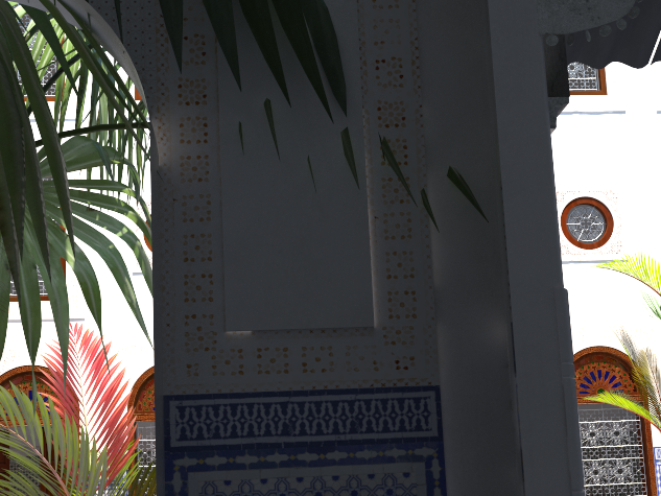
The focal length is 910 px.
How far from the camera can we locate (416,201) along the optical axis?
165 centimetres

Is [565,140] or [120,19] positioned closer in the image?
[120,19]

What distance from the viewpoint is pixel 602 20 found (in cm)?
145

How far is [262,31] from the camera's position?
1.60 meters

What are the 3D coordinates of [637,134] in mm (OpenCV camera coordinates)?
(2235, -816, 6848)

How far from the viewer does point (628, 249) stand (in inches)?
260

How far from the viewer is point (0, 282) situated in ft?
9.49

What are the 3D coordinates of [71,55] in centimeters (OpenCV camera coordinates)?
(-96, -70, 347)

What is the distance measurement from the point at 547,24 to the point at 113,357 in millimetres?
4451

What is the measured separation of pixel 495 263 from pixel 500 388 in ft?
0.74

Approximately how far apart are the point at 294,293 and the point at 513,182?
16.9 inches

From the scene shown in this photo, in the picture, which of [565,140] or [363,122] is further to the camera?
[565,140]

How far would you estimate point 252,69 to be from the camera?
5.50ft

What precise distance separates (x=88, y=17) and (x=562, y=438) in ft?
3.35

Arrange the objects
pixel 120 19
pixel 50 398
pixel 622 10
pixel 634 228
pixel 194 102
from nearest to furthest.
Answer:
1. pixel 622 10
2. pixel 120 19
3. pixel 194 102
4. pixel 50 398
5. pixel 634 228

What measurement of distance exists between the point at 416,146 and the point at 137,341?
4.75m

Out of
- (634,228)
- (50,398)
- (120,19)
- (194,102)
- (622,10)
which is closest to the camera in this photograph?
(622,10)

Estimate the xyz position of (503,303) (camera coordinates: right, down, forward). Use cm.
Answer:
(31, 10, 163)

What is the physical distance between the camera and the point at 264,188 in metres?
1.62

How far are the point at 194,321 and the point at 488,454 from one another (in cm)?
56

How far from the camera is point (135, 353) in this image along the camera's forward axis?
6104mm

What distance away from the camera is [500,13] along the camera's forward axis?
143 cm

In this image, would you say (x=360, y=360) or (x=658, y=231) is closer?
(x=360, y=360)
